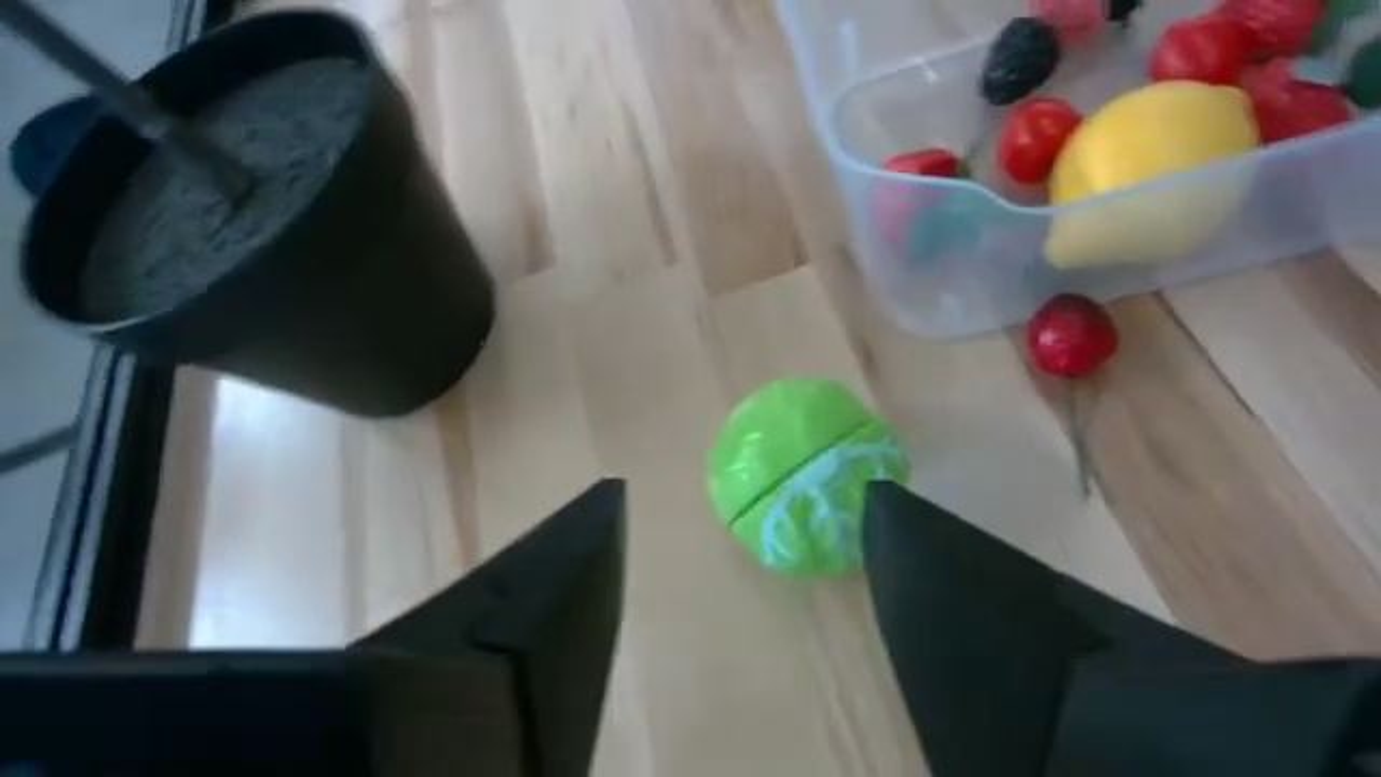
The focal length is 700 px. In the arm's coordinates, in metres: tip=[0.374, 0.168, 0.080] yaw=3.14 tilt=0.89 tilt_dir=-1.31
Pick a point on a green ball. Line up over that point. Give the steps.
Green ball: at (803, 475)
Spot straight below the gripper: (839, 617)
Error right in the picture ≈ 0.000 m
Error up in the picture ≈ 0.025 m
Picture right, in the arm's axes = (cos(yaw), sin(yaw)) = (cos(3.14), sin(3.14)) = (-1.000, 0.002)
Picture up, in the arm's axes = (-sin(yaw), cos(yaw)) = (-0.002, -1.000)
Move = error right × picture right + error up × picture up = 0.000 × (-1.000, 0.002) + 0.025 × (-0.002, -1.000) = (0.000, -0.025) m
Target = tip + move = (0.374, 0.168) + (0.000, -0.025) = (0.374, 0.143) m
Length of the move = √(0.000² + (-0.025)²) = 0.025 m
Lined up before the move (within 0.02 m)? 0.025 ≥ 0.02, so no
